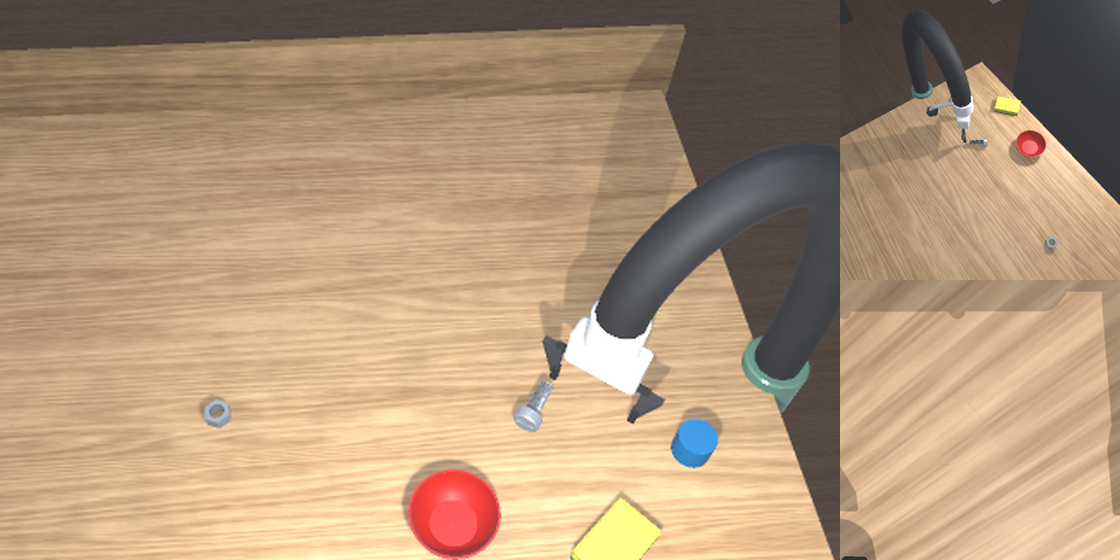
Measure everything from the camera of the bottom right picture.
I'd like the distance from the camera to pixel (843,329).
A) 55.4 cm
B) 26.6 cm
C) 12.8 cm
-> C) 12.8 cm
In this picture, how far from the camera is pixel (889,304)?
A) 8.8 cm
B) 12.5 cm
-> B) 12.5 cm
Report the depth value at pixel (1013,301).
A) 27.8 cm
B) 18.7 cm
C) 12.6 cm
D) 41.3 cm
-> C) 12.6 cm
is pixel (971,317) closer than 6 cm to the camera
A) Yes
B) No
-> B) No
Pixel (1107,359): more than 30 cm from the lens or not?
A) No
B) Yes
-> A) No
